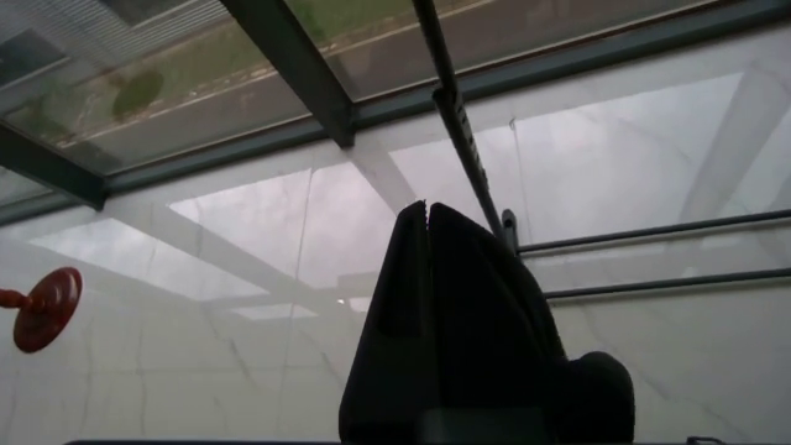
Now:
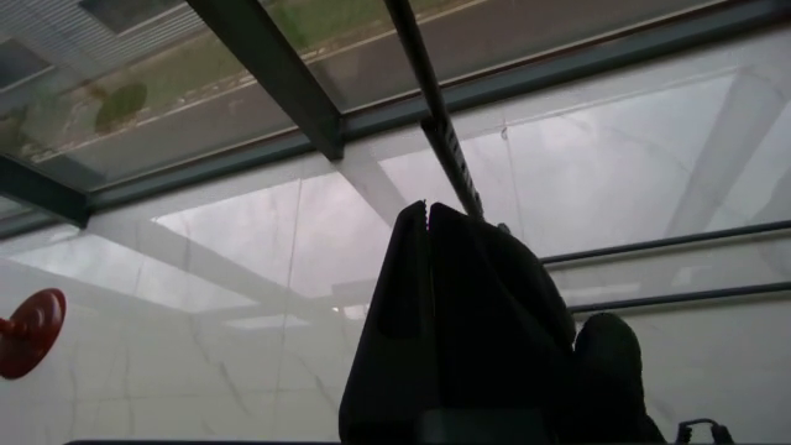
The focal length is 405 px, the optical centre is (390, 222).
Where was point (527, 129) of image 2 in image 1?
[534, 119]
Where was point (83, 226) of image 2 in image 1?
[99, 208]
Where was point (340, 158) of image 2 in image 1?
[351, 146]
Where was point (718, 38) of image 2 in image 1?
[726, 33]
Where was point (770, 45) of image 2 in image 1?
[778, 39]
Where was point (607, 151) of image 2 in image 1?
[613, 142]
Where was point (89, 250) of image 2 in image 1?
[106, 233]
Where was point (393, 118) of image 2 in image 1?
[404, 107]
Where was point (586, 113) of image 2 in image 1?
[593, 104]
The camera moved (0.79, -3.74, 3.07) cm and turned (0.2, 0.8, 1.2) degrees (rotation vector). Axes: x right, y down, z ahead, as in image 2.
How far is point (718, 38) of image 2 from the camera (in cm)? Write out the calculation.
In image 1: (726, 33)
Lens distortion: small
Without the rotation = (726, 33) rotated by (-0.2, -0.8, -1.2) degrees = (712, 30)
Parallax in y = 30 - 38 = -8 px, too small to triangulate
Depth by eye ~ 104.8 cm
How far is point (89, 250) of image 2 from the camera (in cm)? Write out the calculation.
In image 1: (106, 233)
Lens distortion: small
Without the rotation = (106, 233) rotated by (-0.2, -0.8, -1.2) degrees = (98, 241)
Parallax in x = 98 - 89 = 9 px, too small to triangulate
Depth by eye ~ 171.6 cm
